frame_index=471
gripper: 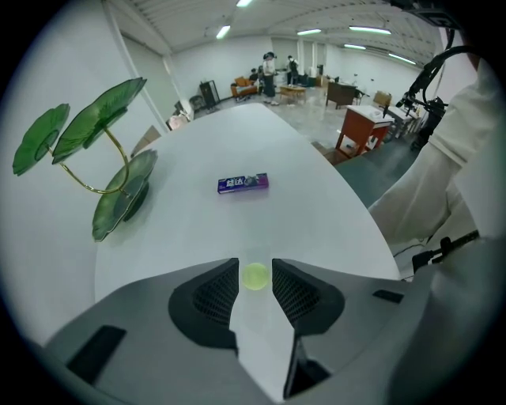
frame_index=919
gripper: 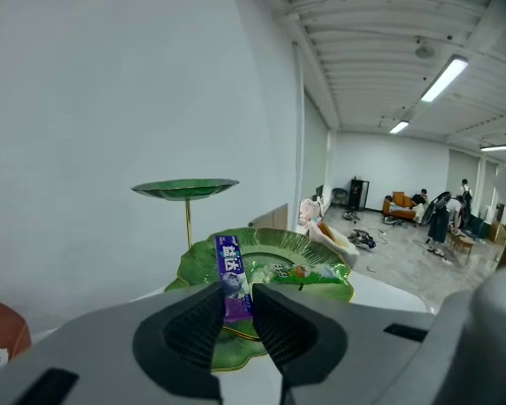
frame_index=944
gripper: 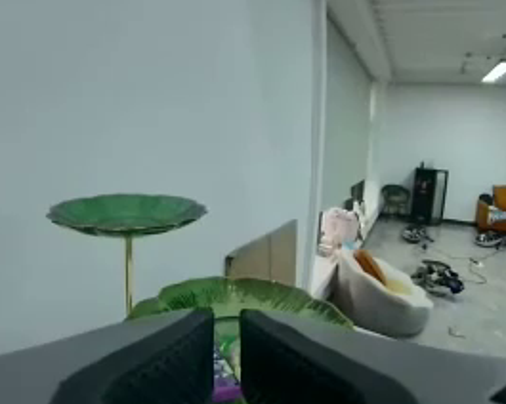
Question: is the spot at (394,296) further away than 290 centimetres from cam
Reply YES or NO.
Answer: NO

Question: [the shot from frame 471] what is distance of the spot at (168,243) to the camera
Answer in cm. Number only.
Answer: 15.0

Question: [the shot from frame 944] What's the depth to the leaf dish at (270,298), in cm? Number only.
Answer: 32.5

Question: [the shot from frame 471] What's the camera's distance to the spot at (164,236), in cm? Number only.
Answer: 15.7

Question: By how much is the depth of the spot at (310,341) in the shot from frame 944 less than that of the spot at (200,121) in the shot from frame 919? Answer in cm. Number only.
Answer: 43.1

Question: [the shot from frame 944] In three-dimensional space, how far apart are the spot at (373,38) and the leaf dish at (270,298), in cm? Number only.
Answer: 352.6

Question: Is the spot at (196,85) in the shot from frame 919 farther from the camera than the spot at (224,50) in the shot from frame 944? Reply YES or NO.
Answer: NO

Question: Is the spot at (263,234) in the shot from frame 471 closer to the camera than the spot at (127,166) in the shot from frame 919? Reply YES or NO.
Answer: YES

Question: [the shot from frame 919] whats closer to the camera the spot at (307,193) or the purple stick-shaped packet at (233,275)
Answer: purple stick-shaped packet at (233,275)

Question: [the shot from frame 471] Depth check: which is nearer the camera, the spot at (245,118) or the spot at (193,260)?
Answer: spot at (193,260)

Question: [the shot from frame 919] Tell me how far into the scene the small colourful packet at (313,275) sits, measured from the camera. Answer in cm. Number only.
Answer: 14.8

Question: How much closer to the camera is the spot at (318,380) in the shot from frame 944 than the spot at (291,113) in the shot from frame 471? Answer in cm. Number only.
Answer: 246.9

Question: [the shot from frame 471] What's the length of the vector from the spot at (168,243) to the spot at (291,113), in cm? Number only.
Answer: 346.0

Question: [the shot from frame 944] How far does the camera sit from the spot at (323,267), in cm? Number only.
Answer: 227.8

